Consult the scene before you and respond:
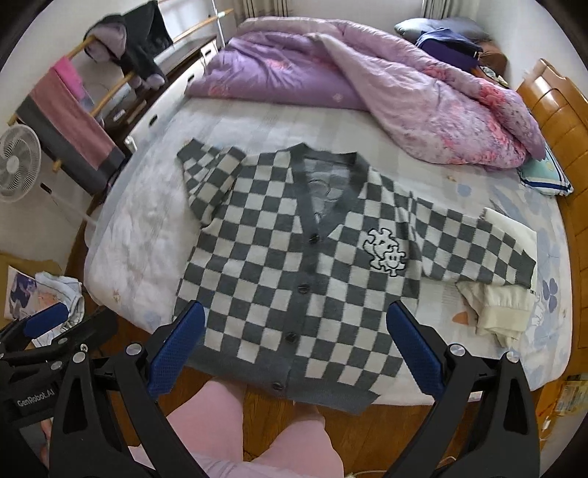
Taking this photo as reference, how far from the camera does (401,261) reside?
0.542 m

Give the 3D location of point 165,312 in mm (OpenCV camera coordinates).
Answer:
(-352, 198, 534)

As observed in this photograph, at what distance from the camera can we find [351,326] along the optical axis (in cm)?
49.3

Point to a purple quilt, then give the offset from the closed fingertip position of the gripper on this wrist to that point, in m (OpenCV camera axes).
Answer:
(367, 81), offset (0.272, -0.624, 0.536)

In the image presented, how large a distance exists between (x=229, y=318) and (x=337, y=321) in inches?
10.21

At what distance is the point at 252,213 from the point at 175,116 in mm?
681

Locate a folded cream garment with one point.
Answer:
[504,301]

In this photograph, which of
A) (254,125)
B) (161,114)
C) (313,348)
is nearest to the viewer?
(313,348)

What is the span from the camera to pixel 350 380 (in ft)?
1.489

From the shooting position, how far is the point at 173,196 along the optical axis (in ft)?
2.174

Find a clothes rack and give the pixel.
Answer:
(113, 93)

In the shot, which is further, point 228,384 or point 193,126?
point 193,126

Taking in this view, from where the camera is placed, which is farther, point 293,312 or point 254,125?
point 254,125

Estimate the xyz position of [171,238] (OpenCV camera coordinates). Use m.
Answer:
(-0.364, -0.004, 0.613)

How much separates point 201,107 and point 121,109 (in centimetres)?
97.6

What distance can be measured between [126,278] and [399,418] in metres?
1.318

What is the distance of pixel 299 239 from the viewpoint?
0.581 meters

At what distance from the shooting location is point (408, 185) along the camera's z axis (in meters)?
0.646

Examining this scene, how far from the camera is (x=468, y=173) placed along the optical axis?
659 mm

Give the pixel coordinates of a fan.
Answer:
(18,161)

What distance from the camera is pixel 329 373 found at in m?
0.460

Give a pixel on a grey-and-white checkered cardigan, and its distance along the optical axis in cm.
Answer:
[294,257], 56.6 cm
